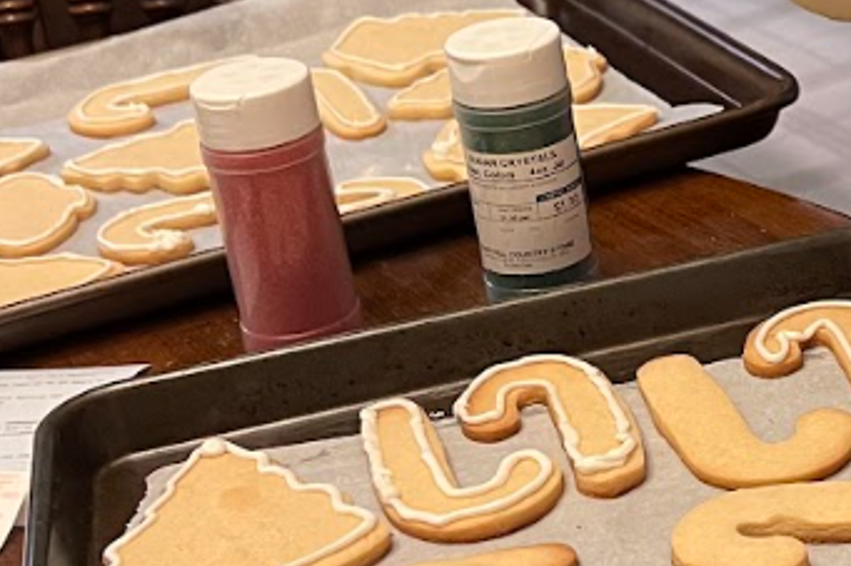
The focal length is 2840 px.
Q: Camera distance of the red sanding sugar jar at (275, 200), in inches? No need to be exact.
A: 34 in
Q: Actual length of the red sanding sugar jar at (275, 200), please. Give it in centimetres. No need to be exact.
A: 9 cm
